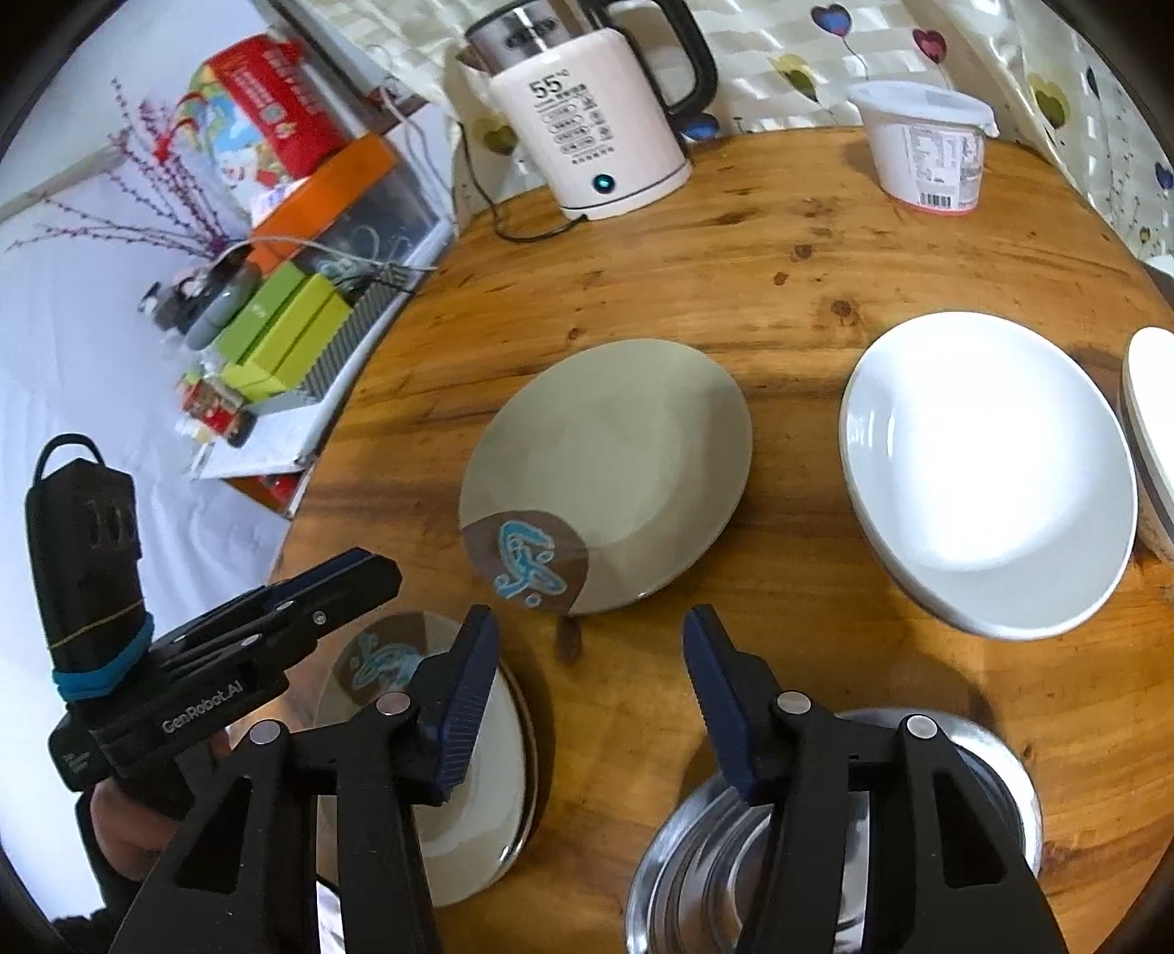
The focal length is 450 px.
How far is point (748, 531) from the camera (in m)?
0.177
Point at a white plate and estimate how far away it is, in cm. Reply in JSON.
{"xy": [613, 468], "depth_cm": 21.2}
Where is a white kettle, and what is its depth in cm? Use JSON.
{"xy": [572, 114], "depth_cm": 27.4}
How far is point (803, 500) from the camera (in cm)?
17.2
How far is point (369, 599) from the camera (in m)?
0.158
